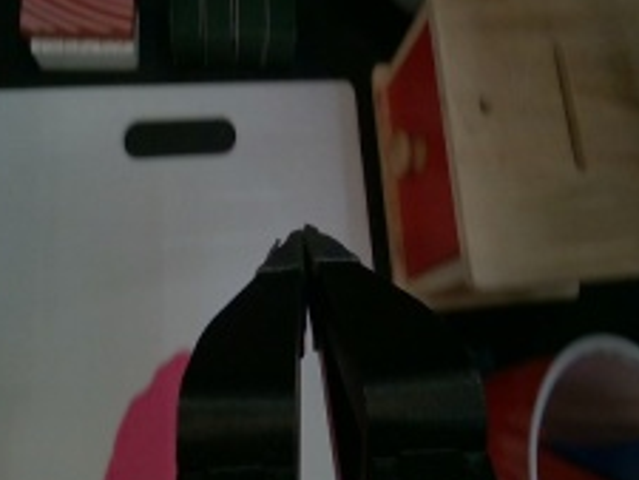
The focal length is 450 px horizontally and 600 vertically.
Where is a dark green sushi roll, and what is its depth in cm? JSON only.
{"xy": [231, 18], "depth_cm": 35.0}
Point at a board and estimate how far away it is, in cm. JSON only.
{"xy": [89, 240], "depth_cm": 32.2}
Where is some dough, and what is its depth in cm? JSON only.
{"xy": [163, 450], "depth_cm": 29.8}
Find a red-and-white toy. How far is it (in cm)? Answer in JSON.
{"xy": [80, 18], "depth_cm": 33.3}
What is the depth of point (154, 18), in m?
0.37
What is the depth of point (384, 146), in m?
0.37
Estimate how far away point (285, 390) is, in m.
0.07
